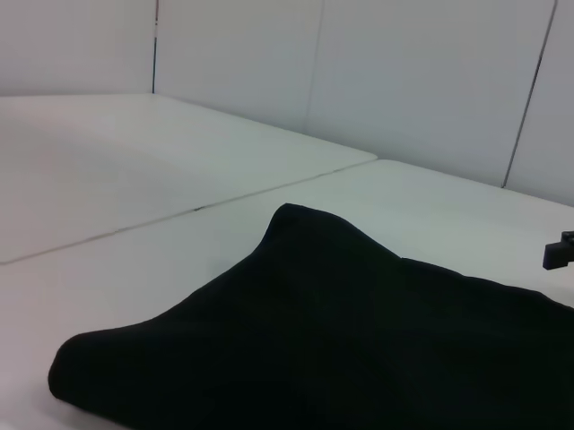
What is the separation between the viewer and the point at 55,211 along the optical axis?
50.9cm

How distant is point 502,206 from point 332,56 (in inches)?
15.63

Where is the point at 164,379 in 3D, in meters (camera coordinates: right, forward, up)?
(-0.058, 0.272, -0.080)

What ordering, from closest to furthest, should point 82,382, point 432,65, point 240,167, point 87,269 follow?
point 82,382, point 87,269, point 240,167, point 432,65

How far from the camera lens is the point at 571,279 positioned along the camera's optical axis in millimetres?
535

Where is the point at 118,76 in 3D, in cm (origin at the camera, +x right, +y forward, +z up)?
(-32.4, 109.9, 28.4)

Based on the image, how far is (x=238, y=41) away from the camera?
3.419 ft

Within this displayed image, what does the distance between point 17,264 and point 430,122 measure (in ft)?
2.253

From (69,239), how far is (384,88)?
24.78 inches

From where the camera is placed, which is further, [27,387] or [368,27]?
[368,27]

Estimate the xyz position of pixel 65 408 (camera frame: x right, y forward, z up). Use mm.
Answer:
(-108, 277, -95)

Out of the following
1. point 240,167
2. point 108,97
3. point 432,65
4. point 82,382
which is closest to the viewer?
point 82,382

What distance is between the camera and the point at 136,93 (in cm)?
114.0

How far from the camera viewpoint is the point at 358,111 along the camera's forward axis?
95.9 cm

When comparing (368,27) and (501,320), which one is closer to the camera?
(501,320)

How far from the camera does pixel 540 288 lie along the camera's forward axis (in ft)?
1.650

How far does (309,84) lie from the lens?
99.2 centimetres

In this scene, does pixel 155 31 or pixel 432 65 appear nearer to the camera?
pixel 432 65

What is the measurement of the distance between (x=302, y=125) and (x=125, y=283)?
0.674 meters

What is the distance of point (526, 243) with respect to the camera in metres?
0.620

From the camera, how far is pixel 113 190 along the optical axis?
58.6cm

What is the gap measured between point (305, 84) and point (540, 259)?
558mm

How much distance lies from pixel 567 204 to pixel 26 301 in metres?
0.756
